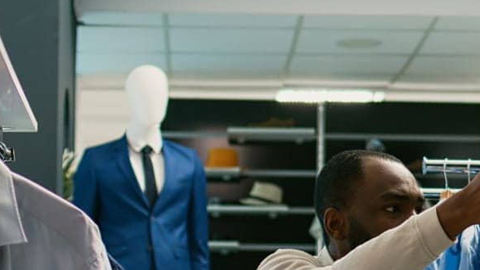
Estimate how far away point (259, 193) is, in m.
8.062
